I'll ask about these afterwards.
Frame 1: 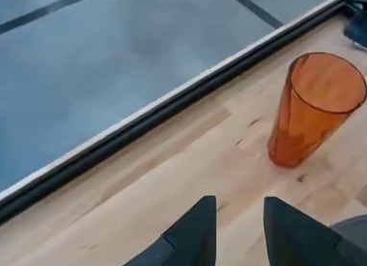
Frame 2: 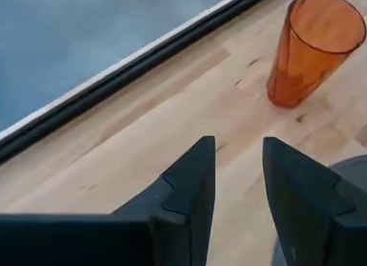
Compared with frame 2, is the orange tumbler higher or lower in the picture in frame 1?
lower

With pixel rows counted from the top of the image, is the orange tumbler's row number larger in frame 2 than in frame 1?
no

